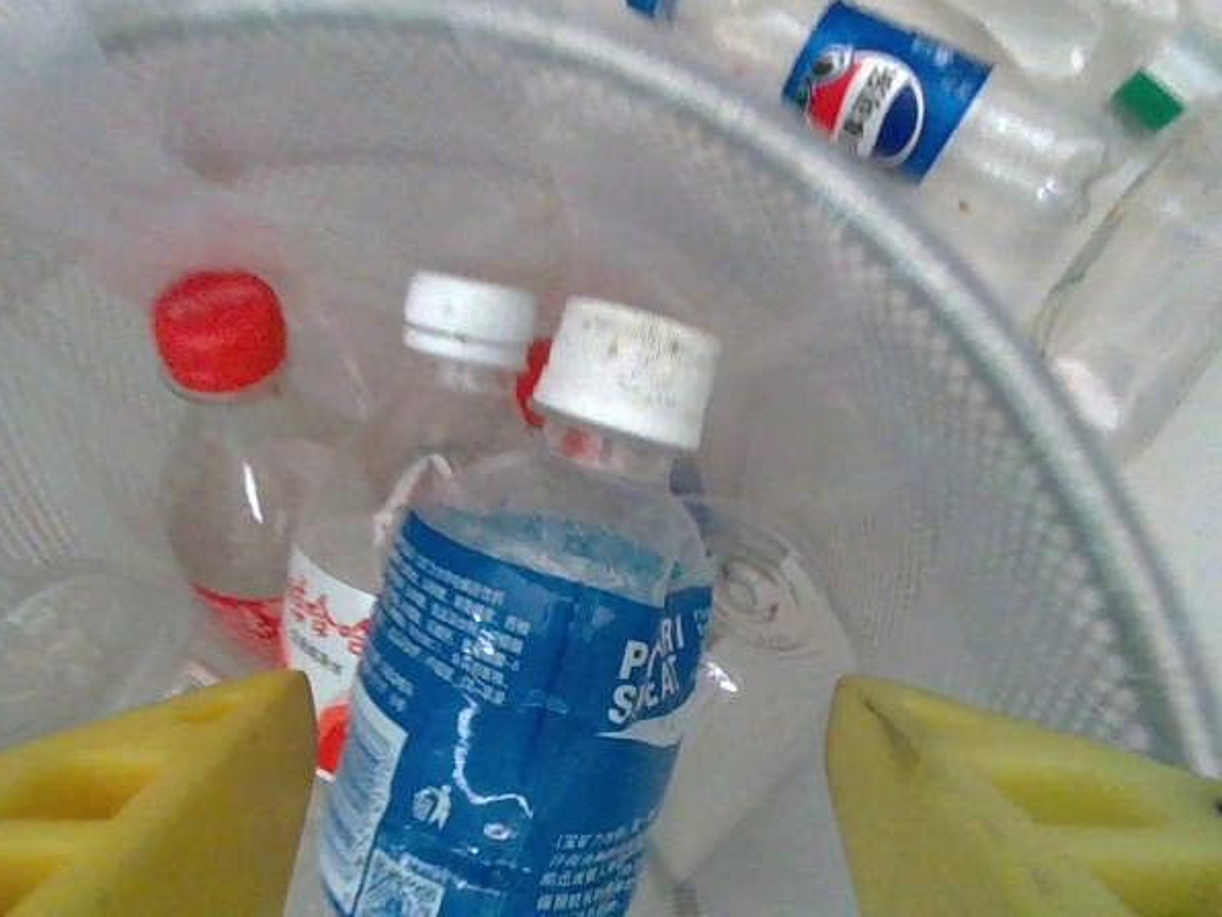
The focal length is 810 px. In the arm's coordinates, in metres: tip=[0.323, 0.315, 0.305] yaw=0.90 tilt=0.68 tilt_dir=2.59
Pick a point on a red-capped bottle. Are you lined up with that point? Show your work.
Red-capped bottle: pixel (220, 405)
Spot straight below the gripper: (585, 693)
Offset right in the image ≈ -0.095 m
Offset up in the image ≈ 0.059 m
Image right, in the arm's axes = (cos(yaw), sin(yaw)) = (cos(0.90), sin(0.90)) = (0.622, 0.783)
Image up, in the arm's axes = (-sin(yaw), cos(yaw)) = (-0.783, 0.622)
Move = offset right × image right + offset up × image up = -0.095 × (0.622, 0.783) + 0.059 × (-0.783, 0.622) = (-0.105, -0.038) m
New position = tip + move = (0.323, 0.315) + (-0.105, -0.038) = (0.218, 0.277) m
Distance to move = √((-0.105)² + (-0.038)²) = 0.112 m
Lined up (within 0.02 m)? 0.112 ≥ 0.02, so no
